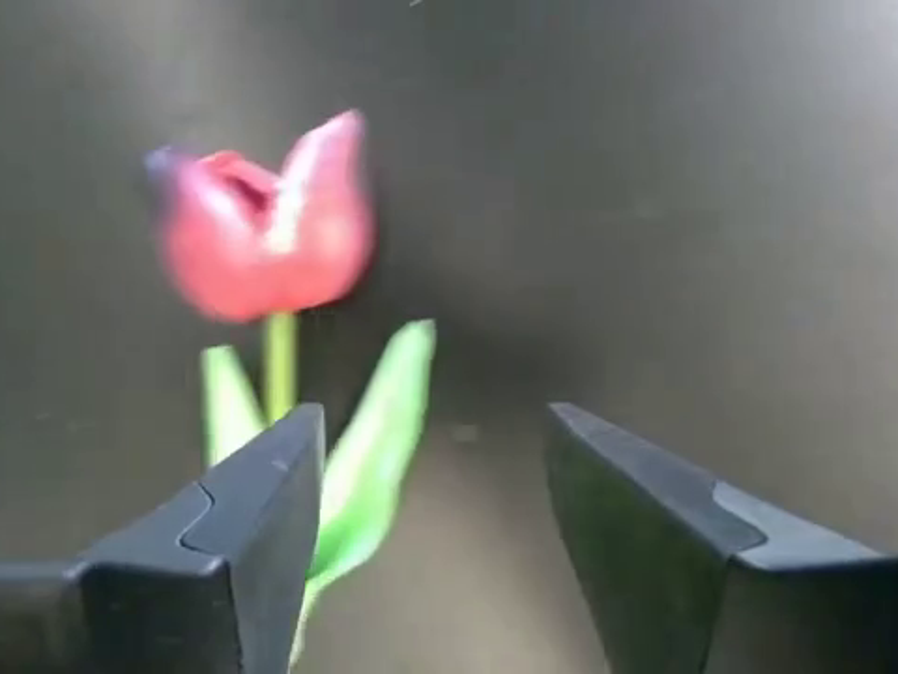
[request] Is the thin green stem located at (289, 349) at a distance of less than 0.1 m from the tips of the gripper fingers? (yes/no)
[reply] Yes
